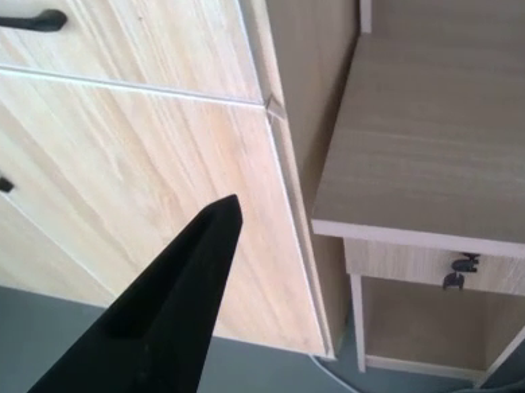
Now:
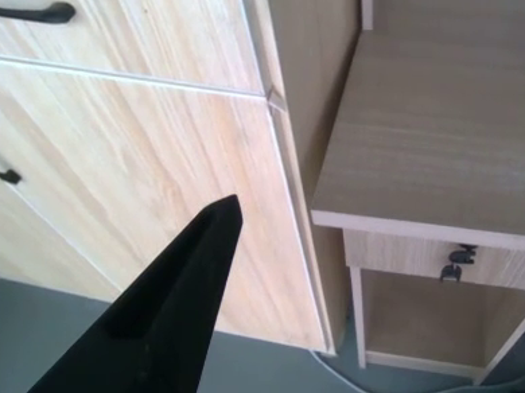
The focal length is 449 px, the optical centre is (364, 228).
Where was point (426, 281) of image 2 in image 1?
[427, 288]
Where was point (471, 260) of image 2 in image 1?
[474, 268]
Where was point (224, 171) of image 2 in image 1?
[221, 179]
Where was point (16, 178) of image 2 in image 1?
[8, 186]
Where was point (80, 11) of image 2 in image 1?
[72, 19]
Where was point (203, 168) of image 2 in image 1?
[201, 176]
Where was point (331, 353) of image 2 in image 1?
[331, 357]
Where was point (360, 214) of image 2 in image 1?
[360, 223]
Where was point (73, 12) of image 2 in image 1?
[65, 20]
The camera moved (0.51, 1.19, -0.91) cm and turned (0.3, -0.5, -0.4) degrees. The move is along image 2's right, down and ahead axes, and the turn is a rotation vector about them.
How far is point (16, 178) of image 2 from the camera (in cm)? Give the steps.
Match in image 1: (8, 186)
Lens distortion: small
Without the rotation = (8, 186) rotated by (-0.3, 0.5, 0.4) degrees = (15, 186)
Parallax in y = 186 − 178 = 8 px, too small to triangulate
Depth ≈ 61.7 cm
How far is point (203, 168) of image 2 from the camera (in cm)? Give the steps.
Match in image 1: (201, 176)
Lens distortion: small
Without the rotation = (201, 176) rotated by (-0.3, 0.5, 0.4) degrees = (206, 177)
Parallax in y = 177 − 168 = 9 px, too small to triangulate
Depth ≈ 51.6 cm
